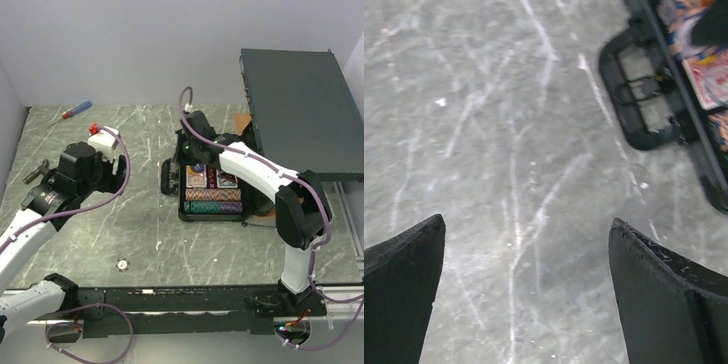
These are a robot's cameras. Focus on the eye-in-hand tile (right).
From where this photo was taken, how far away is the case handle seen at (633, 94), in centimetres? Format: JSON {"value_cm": 36.6}
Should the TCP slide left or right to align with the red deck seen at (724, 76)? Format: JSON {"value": "right"}
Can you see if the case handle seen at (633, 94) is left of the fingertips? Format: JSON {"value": false}
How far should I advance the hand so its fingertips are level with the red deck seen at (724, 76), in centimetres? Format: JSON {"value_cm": 23.4}
